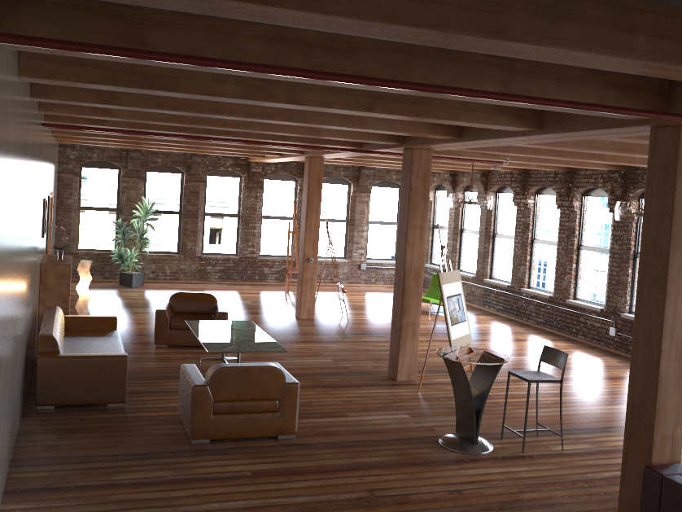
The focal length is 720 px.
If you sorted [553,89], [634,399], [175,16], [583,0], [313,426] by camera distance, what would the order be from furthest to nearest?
1. [313,426]
2. [634,399]
3. [553,89]
4. [175,16]
5. [583,0]

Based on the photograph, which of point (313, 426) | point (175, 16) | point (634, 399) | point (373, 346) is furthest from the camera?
point (373, 346)

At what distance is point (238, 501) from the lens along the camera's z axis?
18.5 feet

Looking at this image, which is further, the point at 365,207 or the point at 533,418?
the point at 365,207

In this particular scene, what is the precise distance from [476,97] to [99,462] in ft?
14.6

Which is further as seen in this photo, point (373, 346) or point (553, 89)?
point (373, 346)

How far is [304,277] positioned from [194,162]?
209 inches

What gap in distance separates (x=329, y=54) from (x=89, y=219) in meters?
14.0

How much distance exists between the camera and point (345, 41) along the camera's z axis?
4317 mm

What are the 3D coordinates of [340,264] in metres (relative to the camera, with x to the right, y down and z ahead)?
(-0.01, 0.23, 19.11)

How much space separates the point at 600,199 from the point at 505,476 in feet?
26.6

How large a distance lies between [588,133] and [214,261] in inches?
508

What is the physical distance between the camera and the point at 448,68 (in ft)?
15.0

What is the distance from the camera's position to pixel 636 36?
326 centimetres

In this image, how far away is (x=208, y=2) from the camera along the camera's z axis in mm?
2666

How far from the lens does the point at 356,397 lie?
8741 mm

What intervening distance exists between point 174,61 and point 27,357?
18.1 ft

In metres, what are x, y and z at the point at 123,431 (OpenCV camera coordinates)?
(-2.11, 1.70, 7.00)

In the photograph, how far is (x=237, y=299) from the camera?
1567 cm

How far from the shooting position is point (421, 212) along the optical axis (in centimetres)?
949

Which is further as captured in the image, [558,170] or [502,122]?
[558,170]

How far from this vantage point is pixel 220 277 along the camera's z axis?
1802 cm

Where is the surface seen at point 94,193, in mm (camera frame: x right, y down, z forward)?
(-5855, -1490, 16939)
